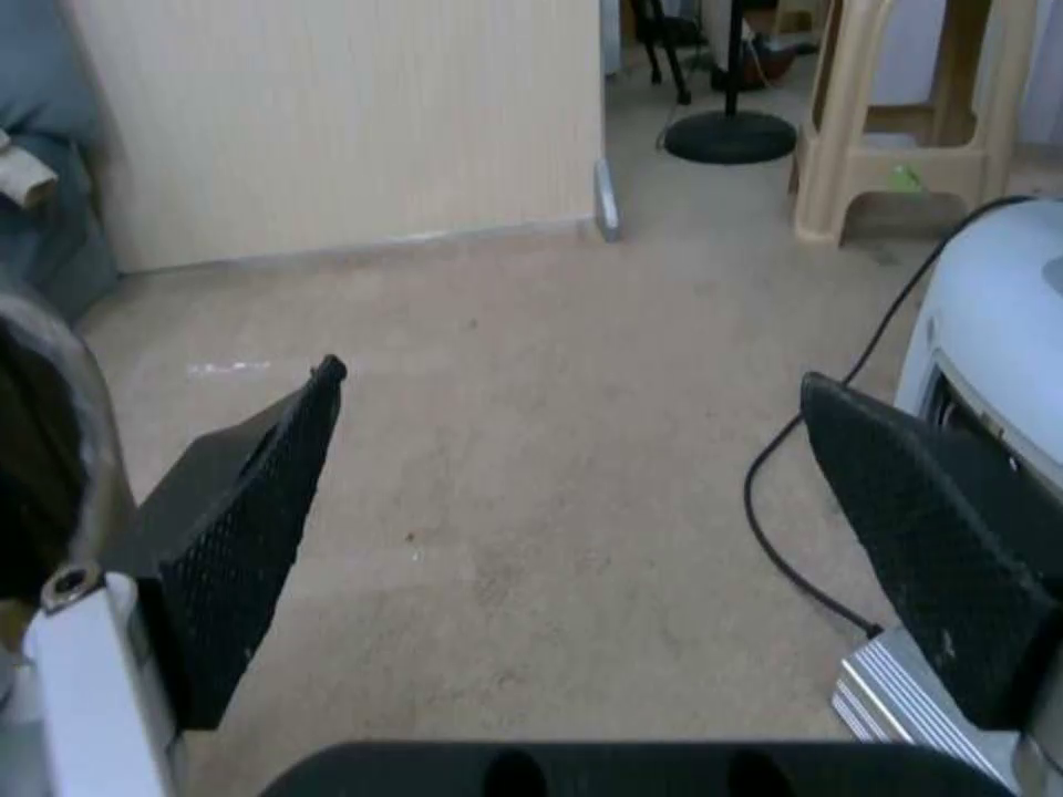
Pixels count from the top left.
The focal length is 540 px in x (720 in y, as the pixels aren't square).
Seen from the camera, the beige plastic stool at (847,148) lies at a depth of 105.3 cm.
